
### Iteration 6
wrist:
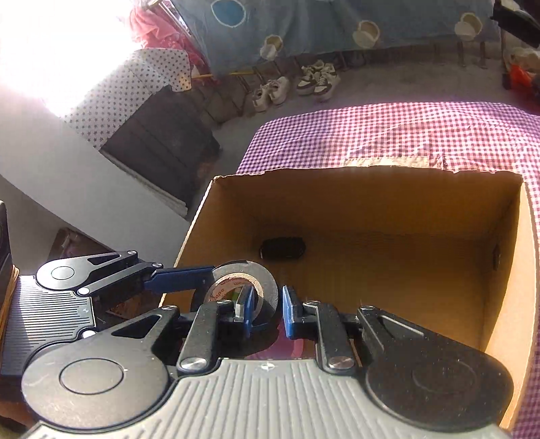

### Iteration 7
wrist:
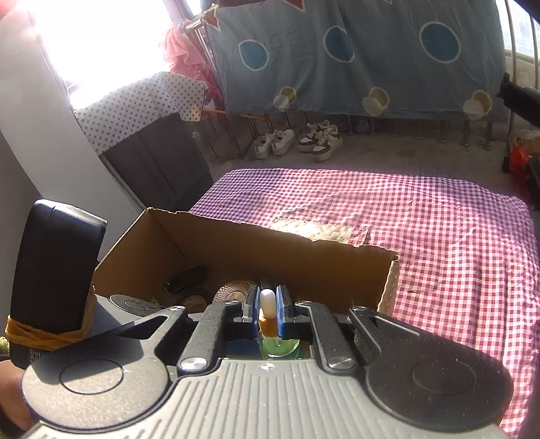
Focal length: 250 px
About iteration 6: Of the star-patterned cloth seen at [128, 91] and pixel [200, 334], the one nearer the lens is pixel [200, 334].
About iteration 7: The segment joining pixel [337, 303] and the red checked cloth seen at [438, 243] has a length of 14.5 cm.
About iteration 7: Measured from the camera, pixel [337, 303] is 20.7 cm away.
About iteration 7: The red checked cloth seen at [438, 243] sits 23.9 cm from the camera.
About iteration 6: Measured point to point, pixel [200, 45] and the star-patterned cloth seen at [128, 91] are 73.2 cm apart.
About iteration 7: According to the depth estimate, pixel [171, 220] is 27.9 cm from the camera.
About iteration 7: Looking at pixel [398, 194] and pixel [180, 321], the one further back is pixel [398, 194].
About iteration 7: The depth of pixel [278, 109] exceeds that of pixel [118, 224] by 51.4 cm.
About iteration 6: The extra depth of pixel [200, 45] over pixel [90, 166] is 51.3 cm.
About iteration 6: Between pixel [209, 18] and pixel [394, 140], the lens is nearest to pixel [394, 140].
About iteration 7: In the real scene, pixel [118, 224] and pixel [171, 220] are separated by 80.9 cm, point to point.
